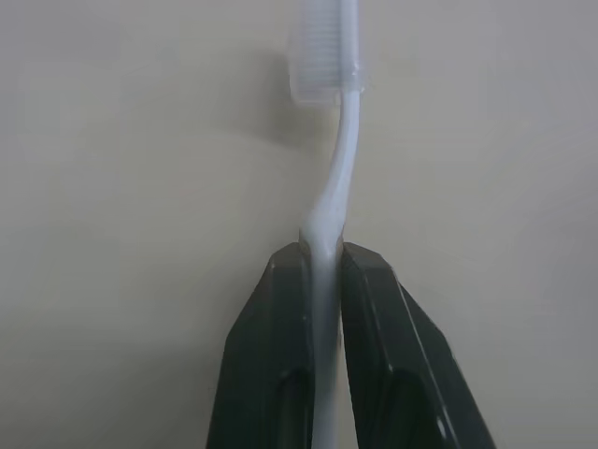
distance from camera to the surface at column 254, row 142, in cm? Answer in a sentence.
The camera sees the surface at column 254, row 142 at a depth of 11.6 cm.
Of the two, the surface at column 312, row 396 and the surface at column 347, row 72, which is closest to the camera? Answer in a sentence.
Looking at the surface at column 312, row 396 and the surface at column 347, row 72, the camera sits closer to the surface at column 312, row 396.
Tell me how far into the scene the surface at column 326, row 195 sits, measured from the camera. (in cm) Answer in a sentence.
In camera coordinates, the surface at column 326, row 195 has a depth of 9.4 cm.
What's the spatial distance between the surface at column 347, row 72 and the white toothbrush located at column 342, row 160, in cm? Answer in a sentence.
The distance of the surface at column 347, row 72 from the white toothbrush located at column 342, row 160 is about 2.7 cm.
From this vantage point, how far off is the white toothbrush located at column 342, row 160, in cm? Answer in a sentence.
The camera is separated from the white toothbrush located at column 342, row 160 by 10.1 cm.
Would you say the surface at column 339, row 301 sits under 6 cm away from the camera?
nope
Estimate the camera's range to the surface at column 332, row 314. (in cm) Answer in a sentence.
The range from the camera to the surface at column 332, row 314 is 8.4 cm.
